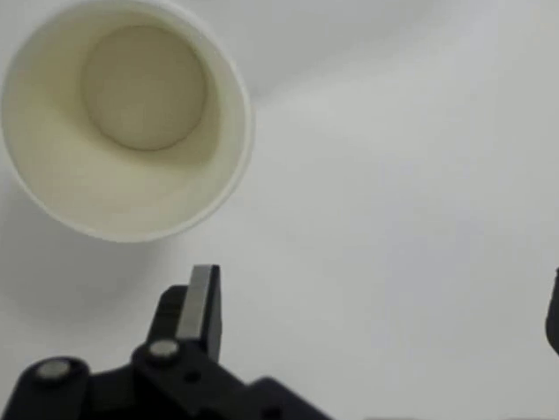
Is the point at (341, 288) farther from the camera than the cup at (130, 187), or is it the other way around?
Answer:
The point at (341, 288) is farther.
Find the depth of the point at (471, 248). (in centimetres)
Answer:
35.0 centimetres, roughly.
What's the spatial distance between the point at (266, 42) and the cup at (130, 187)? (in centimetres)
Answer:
About 9.6 centimetres, straight-line.
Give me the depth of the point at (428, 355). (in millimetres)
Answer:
368 millimetres from the camera.
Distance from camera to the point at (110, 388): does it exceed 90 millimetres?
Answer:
yep
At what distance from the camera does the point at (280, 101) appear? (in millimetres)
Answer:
Close to 309 millimetres.
